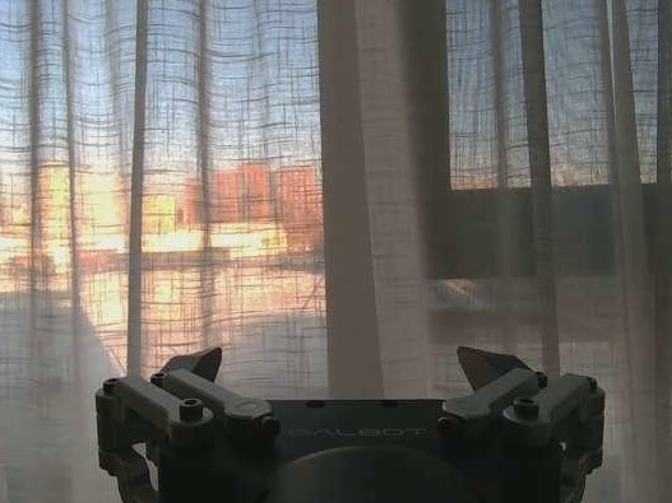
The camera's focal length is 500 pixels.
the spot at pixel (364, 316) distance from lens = 155.0 cm.
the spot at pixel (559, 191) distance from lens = 144.1 cm.
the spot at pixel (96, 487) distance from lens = 157.4 cm.
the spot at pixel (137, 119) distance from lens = 151.2 cm.
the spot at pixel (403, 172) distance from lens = 152.8 cm.
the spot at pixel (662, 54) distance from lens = 142.8 cm.
